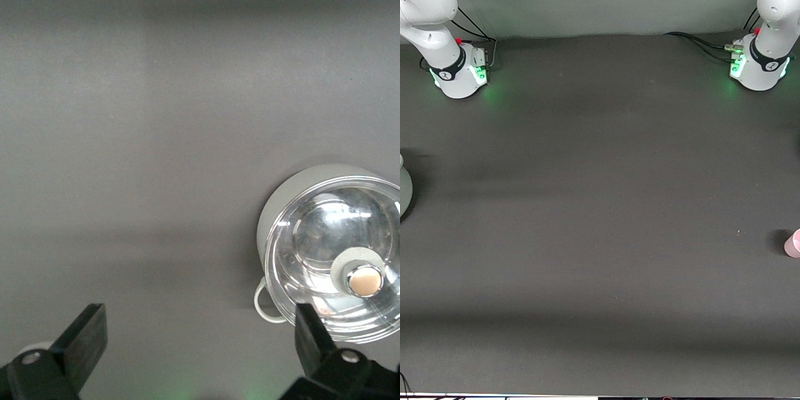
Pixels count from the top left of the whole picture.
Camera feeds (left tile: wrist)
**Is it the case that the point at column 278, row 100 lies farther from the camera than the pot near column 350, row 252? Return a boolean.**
True

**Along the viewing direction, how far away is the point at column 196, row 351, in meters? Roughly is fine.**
0.64 meters

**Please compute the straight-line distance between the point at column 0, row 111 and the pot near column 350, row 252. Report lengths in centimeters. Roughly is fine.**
61 centimeters

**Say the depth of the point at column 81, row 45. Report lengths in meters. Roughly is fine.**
0.54 meters

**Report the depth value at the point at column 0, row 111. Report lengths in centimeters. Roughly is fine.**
58 centimeters

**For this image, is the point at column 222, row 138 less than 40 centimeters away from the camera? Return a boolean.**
False

